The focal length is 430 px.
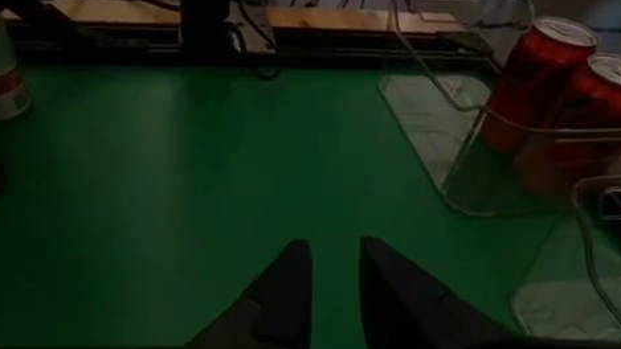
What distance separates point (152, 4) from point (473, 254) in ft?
1.717

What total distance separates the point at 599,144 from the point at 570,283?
115mm

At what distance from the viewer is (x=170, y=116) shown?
0.430 m

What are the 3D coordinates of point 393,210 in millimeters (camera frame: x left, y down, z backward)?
(-72, 32, -379)

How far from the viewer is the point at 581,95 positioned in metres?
0.350

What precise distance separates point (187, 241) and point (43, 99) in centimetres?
24.1

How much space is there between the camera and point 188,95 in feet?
1.515

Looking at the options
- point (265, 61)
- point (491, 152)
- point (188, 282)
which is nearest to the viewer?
point (188, 282)

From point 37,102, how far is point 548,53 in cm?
48.1

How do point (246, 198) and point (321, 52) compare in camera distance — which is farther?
point (321, 52)

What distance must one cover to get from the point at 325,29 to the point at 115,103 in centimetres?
29.6

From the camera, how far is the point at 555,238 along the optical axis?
0.382m

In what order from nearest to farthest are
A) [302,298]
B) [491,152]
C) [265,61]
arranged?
1. [302,298]
2. [491,152]
3. [265,61]

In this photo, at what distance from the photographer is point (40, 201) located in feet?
1.070

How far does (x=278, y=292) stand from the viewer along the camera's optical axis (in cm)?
7.3

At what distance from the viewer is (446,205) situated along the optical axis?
39.3 cm

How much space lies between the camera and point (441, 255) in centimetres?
34.9

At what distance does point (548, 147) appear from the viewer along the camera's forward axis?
0.379 metres

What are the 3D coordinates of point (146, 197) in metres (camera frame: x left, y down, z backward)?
(0.137, 0.019, -0.347)

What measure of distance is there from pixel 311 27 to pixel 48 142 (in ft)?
1.229

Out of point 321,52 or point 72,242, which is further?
point 321,52

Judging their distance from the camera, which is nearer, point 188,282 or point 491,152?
point 188,282

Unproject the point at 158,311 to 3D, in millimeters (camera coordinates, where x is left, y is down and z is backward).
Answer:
(101, 91, -275)
